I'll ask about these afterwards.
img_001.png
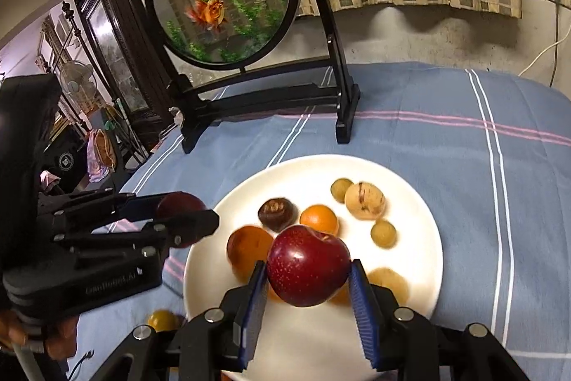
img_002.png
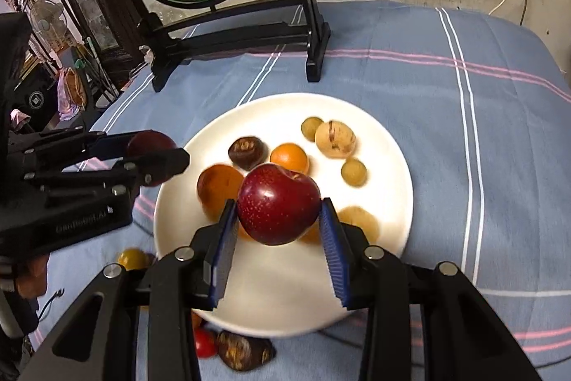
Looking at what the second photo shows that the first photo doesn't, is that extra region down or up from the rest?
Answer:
down
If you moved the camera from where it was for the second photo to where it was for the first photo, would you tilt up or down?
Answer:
up
